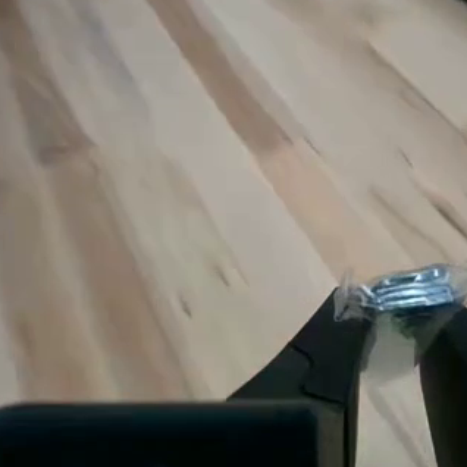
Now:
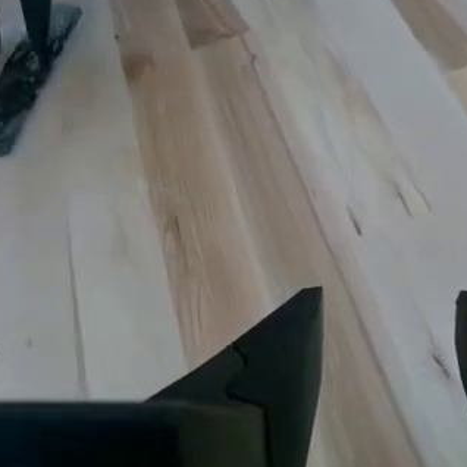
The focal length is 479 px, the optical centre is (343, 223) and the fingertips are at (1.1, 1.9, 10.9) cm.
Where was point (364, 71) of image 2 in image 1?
[193, 169]
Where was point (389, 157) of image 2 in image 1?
[215, 244]
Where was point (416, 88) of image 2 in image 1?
[236, 178]
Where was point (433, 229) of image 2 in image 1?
[251, 302]
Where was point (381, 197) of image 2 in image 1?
[206, 280]
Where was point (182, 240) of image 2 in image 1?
[32, 349]
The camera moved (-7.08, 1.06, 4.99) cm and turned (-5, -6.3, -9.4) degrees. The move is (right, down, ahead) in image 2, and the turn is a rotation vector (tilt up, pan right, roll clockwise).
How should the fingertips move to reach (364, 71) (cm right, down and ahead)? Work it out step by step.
Same point in image 1: (193, 169)
Lens distortion: small
Corrected for the turn = (193, 169) rotated by (5, 6.3, 9.4) degrees = (261, 109)
Parallax in x = 261 - 364 = -103 px
Pixels from centre = 261 - 343 = -82 px
Depth = (focal length · move right - pixels from centre · move ahead) / parallax = (479 · (-7.08) - (-82) · 4.99) / (-103) = (-3391.32 - (-409.18)) / (-103) = -2982.14 / (-103) = 29.0 cm
Right of the camera = (x - centre x) · depth / focal length = (364 - 343) · 29.0 / 479 = 1.3 cm
Down from the camera = (y - centre y) · depth / focal length = (71 - 223) · 29.0 / 479 = -9.2 cm
From the fingertips = (right, down, depth) - fingertips = (1.3, -9.2, 29.0) - (1.1, 1.9, 10.9) = (0.2, -11.1, 18.1) cm
Between the fingers? no
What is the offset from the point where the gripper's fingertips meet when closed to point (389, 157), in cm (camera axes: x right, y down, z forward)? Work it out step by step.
Same point in image 1: (215, 244)
Lens distortion: small
Corrected for the turn = (215, 244) rotated by (5, 6.3, 9.4) degrees = (271, 186)
Parallax in x = 271 - 389 = -118 px
Pixels from centre = 271 - 343 = -72 px
Depth = (focal length · move right - pixels from centre · move ahead) / parallax = (479 · (-7.08) - (-72) · 4.99) / (-118) = (-3391.32 - (-359.28)) / (-118) = -3032.04 / (-118) = 25.7 cm
Right of the camera = (x - centre x) · depth / focal length = (389 - 343) · 25.7 / 479 = 2.5 cm
Down from the camera = (y - centre y) · depth / focal length = (157 - 223) · 25.7 / 479 = -3.5 cm
From the fingertips = (right, down, depth) - fingertips = (2.5, -3.5, 25.7) - (1.1, 1.9, 10.9) = (1.4, -5.4, 14.8) cm
Between the fingers? no
